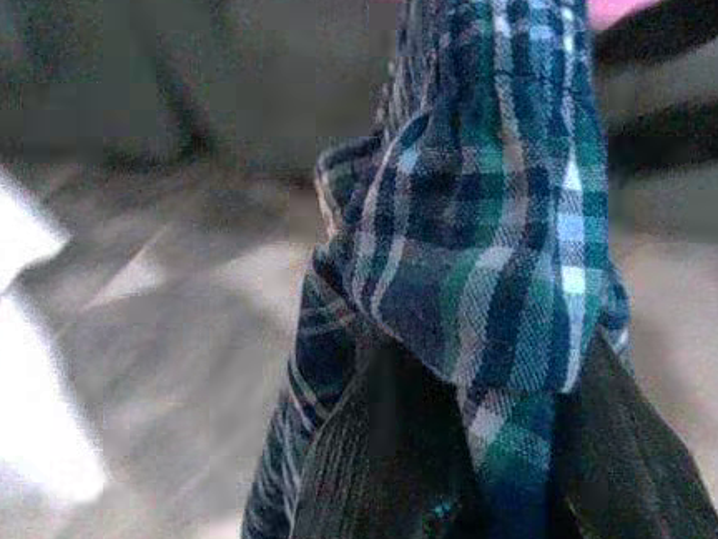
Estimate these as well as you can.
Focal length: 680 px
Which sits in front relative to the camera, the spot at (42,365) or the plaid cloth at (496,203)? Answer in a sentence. For the spot at (42,365) versus the plaid cloth at (496,203), closer to the camera is the plaid cloth at (496,203).
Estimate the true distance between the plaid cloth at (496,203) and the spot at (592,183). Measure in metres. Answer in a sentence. Going straight from the plaid cloth at (496,203) to the spot at (592,183) covers 0.010 metres.
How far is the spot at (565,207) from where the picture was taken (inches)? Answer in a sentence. From where the picture was taken, the spot at (565,207) is about 2.5 inches away.
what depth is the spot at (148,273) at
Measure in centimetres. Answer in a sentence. The depth of the spot at (148,273) is 113.4 centimetres.
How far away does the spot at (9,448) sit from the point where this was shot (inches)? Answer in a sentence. The camera sees the spot at (9,448) at a depth of 33.3 inches.
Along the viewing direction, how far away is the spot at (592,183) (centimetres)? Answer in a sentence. Seen from the camera, the spot at (592,183) lies at a depth of 6.7 centimetres.
